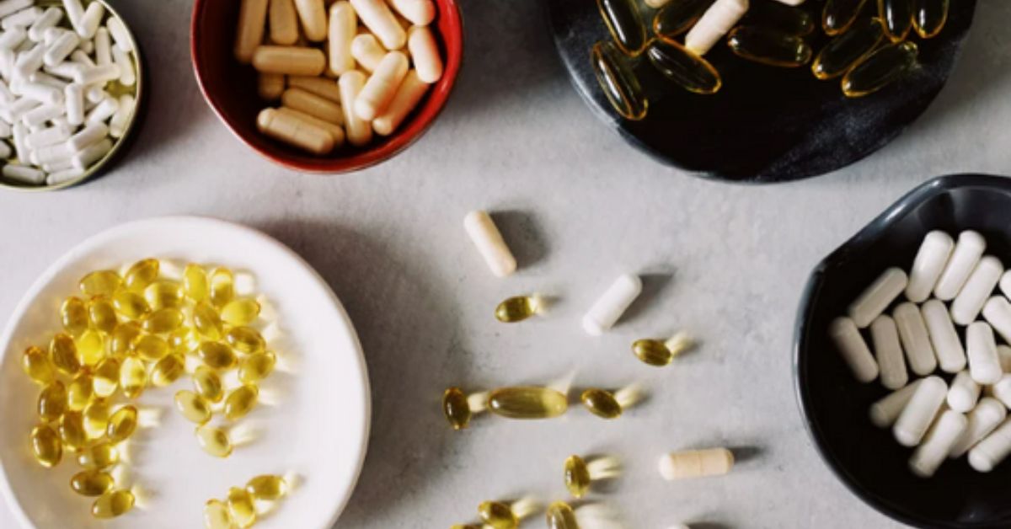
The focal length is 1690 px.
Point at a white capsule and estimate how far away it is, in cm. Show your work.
Position in the image: (915, 339)
Opposite edges: (901, 303), (927, 374)
Apparent span = √((927 − 901)² + (374 − 303)²) = 76 px
Physical span ≈ 2.2 cm
Depth = focal length × physical span ÷ apparent span = 1690 × 2.2 ÷ 76 = 48.9 cm
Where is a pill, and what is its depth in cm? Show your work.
Position in the image: (526, 403)
Opposite edges: (489, 402), (567, 403)
Apparent span = √((567 − 489)² + (403 − 402)²) = 78 px
Physical span ≈ 2.3 cm
Depth = focal length × physical span ÷ apparent span = 1690 × 2.3 ÷ 78 = 49.8 cm
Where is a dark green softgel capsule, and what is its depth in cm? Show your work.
Position in the image: (769, 46)
Opposite edges: (727, 38), (810, 56)
Apparent span = √((810 − 727)² + (56 − 38)²) = 85 px
Physical span ≈ 2.4 cm
Depth = focal length × physical span ÷ apparent span = 1690 × 2.4 ÷ 85 = 47.7 cm
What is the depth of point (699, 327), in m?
0.503
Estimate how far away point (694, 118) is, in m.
0.482
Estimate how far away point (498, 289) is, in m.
0.503
